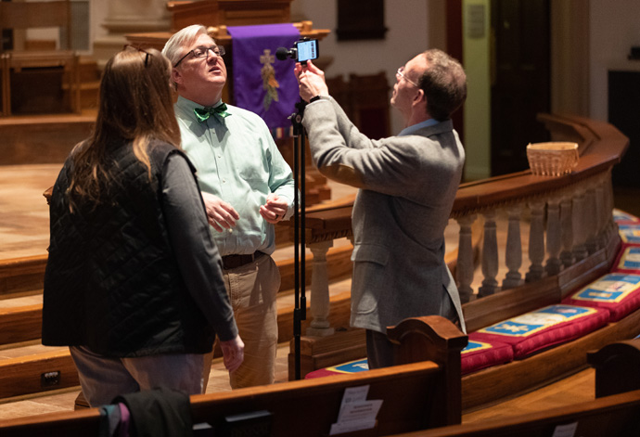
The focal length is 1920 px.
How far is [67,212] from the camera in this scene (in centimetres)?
433

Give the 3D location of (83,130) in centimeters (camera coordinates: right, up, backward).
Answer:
(-194, 72, -1578)

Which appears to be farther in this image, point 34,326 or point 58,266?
point 34,326

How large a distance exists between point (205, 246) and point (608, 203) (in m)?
8.02

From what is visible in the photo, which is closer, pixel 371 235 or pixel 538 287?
pixel 371 235

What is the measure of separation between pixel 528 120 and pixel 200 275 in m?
16.5

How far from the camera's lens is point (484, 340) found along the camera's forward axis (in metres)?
8.55

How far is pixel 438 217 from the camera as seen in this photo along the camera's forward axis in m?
5.27

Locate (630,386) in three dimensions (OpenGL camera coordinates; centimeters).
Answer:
(82, -44, -509)

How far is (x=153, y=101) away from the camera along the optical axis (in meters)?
4.29

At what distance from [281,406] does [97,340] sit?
43 cm

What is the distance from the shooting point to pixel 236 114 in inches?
232

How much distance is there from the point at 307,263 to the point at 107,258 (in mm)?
6475

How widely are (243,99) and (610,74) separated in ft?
30.1

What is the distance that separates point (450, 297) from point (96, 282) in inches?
60.0

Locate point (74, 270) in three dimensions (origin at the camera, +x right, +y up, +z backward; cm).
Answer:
(-55, -12, -434)

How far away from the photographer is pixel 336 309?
9266mm

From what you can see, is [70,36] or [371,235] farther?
[70,36]

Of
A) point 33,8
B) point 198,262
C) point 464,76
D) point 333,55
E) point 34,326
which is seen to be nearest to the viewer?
point 198,262

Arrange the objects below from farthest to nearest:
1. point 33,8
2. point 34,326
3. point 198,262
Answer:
point 33,8, point 34,326, point 198,262

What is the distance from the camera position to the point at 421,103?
17.0 ft

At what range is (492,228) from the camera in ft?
30.9

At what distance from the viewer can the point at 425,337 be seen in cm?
486
